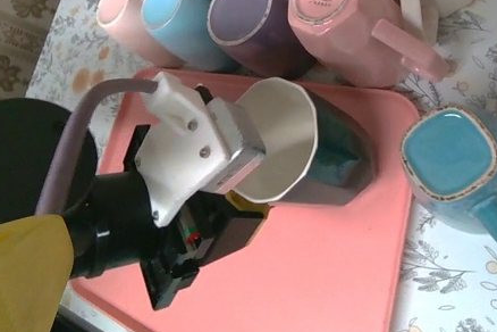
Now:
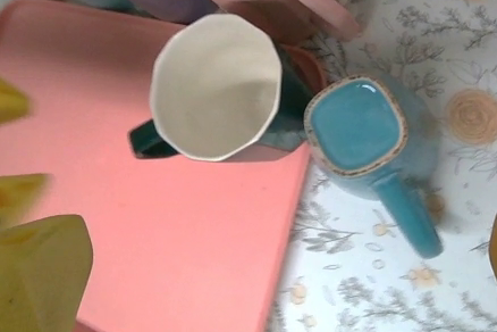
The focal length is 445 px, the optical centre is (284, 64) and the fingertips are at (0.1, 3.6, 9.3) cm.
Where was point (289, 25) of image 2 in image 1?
[382, 70]
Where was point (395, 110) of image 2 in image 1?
[485, 134]
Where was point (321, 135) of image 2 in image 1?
[416, 164]
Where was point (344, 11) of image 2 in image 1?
[432, 53]
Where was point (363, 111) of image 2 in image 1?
[454, 139]
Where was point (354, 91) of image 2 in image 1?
[443, 120]
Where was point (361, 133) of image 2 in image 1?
[454, 159]
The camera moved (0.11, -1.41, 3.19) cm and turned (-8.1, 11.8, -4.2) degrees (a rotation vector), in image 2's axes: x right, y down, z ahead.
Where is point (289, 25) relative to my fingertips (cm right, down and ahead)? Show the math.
Match in image 1: (382, 70)
Lens distortion: small
Corrected for the turn = (382, 70) rotated by (8.1, -11.8, 4.2) degrees = (291, 11)
Parallax in y = 11 - 25 = -14 px
Pixels from centre = 11 - 64 = -53 px
Depth = (focal length × move down - pixels from centre × move ahead) / parallax = (445 × (-1.41) - (-53) × 3.19) / (-14) = (-627.45 - (-169.07)) / (-14) = -458.38 / (-14) = 32.7 cm
Right of the camera = (x - centre x) × depth / focal length = (289 - 284) × 32.7 / 445 = 0.4 cm
Down from the camera = (y - centre y) × depth / focal length = (25 - 64) × 32.7 / 445 = -2.9 cm
From the fingertips = (right, down, depth) - fingertips = (0.4, -2.9, 32.7) - (0.1, 3.6, 9.3) = (0.3, -6.5, 23.4) cm
Would the fingertips close on that exact spot? no
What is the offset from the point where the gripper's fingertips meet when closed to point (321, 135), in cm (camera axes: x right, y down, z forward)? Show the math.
Match in image 1: (416, 164)
Lens distortion: small
Corrected for the turn = (416, 164) rotated by (8.1, -11.8, 4.2) degrees = (314, 103)
Parallax in y = 103 - 135 = -32 px
Pixels from centre = 103 - 64 = 39 px
Depth = (focal length × move down - pixels from centre × move ahead) / parallax = (445 × (-1.41) - 39 × 3.19) / (-32) = (-627.45 - 124.41) / (-32) = -751.86 / (-32) = 23.5 cm
Right of the camera = (x - centre x) × depth / focal length = (321 - 284) × 23.5 / 445 = 2.0 cm
Down from the camera = (y - centre y) × depth / focal length = (135 - 64) × 23.5 / 445 = 3.7 cm
From the fingertips = (right, down, depth) - fingertips = (2.0, 3.7, 23.5) - (0.1, 3.6, 9.3) = (1.9, 0.1, 14.2) cm
Would the fingertips close on that exact spot? no
